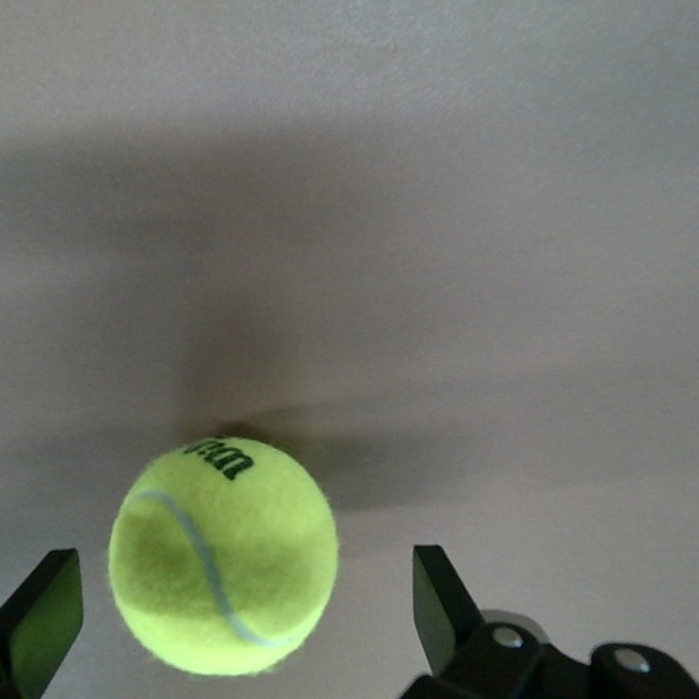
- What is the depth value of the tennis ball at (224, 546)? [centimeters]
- roughly 14 centimeters
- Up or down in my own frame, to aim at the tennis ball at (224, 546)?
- up
